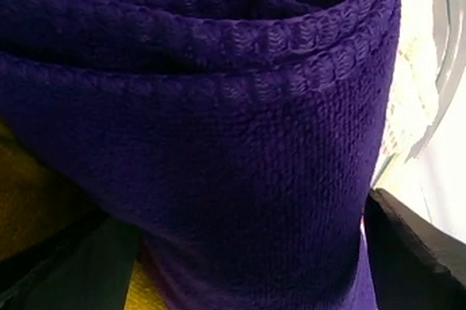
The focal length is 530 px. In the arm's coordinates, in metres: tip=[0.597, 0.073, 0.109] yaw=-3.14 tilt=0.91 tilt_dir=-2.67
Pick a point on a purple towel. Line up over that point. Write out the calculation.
Purple towel: at (193, 64)
Going straight down, the gripper lands at: (252, 196)
Offset right in the picture ~ -0.042 m
Offset up in the picture ~ 0.061 m
Picture right, in the arm's axes = (cos(yaw), sin(yaw)) = (cos(-3.14), sin(-3.14)) = (-1.000, -0.002)
Picture up, in the arm's axes = (-sin(yaw), cos(yaw)) = (0.002, -1.000)
Move = offset right * picture right + offset up * picture up = -0.042 * (-1.000, -0.002) + 0.061 * (0.002, -1.000) = (0.042, -0.061) m
New position = tip + move = (0.597, 0.073) + (0.042, -0.061) = (0.639, 0.012) m
Length of the move = sqrt(0.042**2 + (-0.061)**2) = 0.074 m
Lined up before the move (within 0.02 m)? 0.074 >= 0.02, so no
